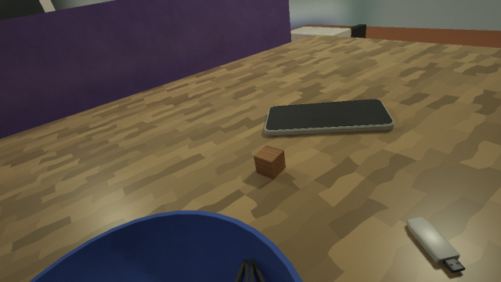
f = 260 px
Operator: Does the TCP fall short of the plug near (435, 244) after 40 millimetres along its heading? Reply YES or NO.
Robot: NO
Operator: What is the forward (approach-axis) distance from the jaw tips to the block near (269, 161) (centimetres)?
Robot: 9.8 centimetres
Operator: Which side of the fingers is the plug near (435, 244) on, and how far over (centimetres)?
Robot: 11.5 centimetres right
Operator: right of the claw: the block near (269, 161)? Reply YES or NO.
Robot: YES
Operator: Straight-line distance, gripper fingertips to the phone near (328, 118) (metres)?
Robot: 0.212 metres
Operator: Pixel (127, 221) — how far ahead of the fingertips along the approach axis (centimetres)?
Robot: 8.7 centimetres
